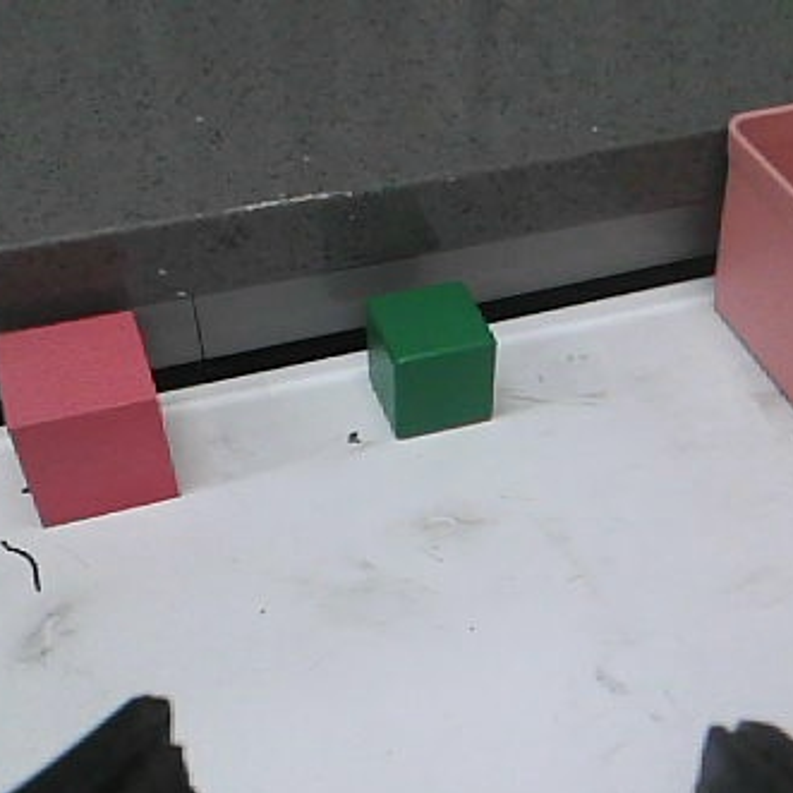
<question>open gripper how much for the pink block at (x=75, y=384) in cm?</question>
<answer>5.7 centimeters</answer>
<question>how long the pink block at (x=75, y=384) is in cm?</question>
<answer>8.2 centimeters</answer>
<question>Depth estimate for the pink block at (x=75, y=384), please. In cm, please.</question>
<answer>48.3 centimeters</answer>
